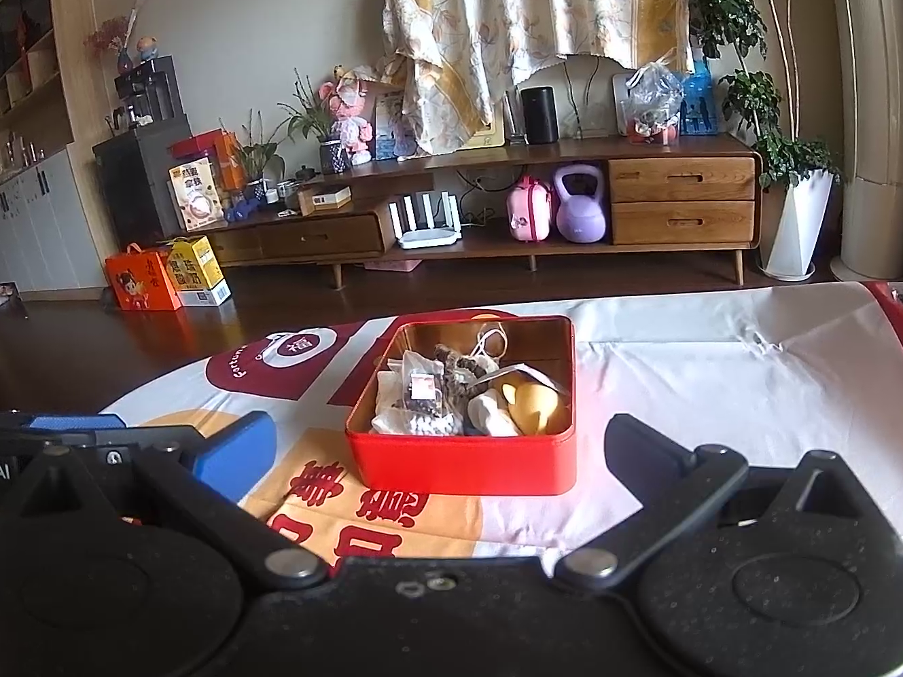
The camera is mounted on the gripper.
Question: Looking at the picture, what's the actual width of the purple kettlebell (metres)? Tell me briefly.
Answer: Roughly 0.14 meters.

Question: Say how far the white-potted tree located at (719, 12) is from the long wooden TV console located at (693, 193). Use metres. Tell me briefly.
Answer: The distance is about 0.60 meters.

Question: Can you estimate how long the purple kettlebell is (metres)? Tell me briefly.
Answer: 0.26 meters end to end.

Question: Tell me the distance from the camera to the purple kettlebell. Use metres. Tell me briefly.
Answer: Maybe 1.61 meters.

